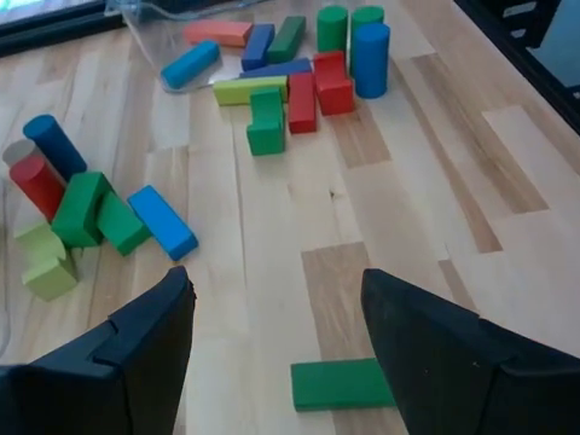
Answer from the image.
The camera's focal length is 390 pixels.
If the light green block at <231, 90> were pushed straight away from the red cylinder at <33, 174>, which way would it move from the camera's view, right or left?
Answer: Right.
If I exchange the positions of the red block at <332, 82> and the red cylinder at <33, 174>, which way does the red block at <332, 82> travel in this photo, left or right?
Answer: Left.
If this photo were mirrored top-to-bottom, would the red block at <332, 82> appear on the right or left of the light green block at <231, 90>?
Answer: Right.
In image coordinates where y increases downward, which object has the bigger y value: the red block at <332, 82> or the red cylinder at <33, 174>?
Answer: The red cylinder.
